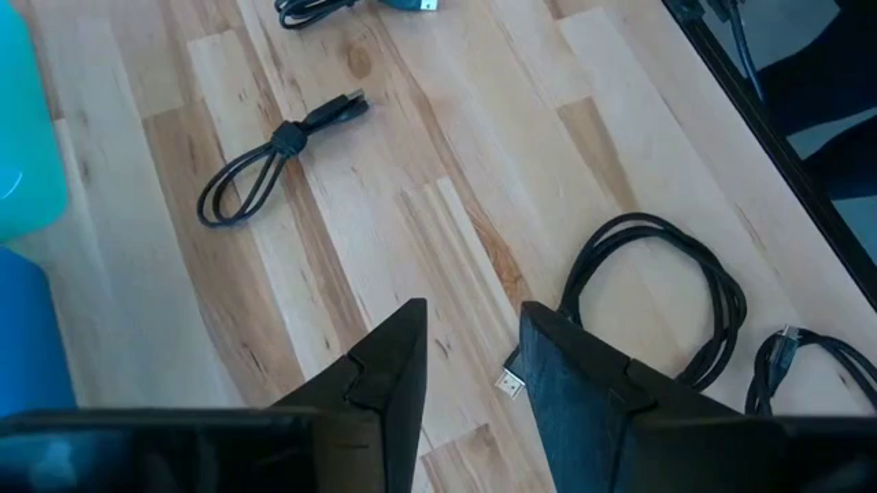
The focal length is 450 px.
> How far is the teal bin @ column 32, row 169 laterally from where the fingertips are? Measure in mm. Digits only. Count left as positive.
242
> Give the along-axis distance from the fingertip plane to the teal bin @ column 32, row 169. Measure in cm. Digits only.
15.2
